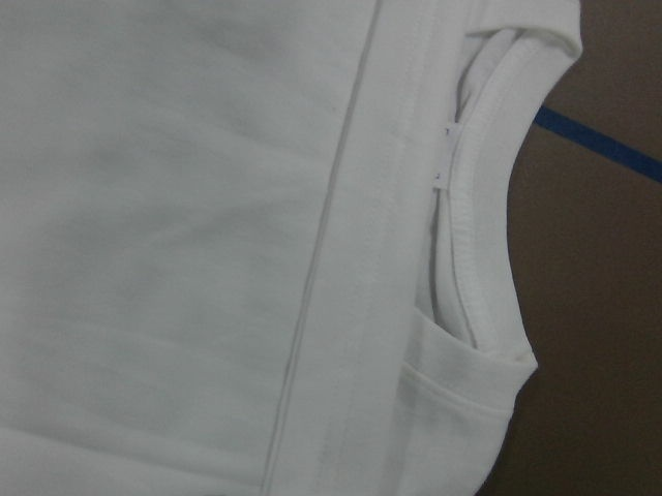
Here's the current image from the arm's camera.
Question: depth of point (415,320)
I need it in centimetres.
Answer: Looks like 19.5 centimetres.

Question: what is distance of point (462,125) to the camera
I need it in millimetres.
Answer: Roughly 207 millimetres from the viewpoint.

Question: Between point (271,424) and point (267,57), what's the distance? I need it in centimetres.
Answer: I'd say 14.4 centimetres.

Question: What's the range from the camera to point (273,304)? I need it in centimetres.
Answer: That's 18.4 centimetres.

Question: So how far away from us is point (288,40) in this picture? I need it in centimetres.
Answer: Somewhere near 19.5 centimetres.

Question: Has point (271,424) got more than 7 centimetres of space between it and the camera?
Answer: Yep

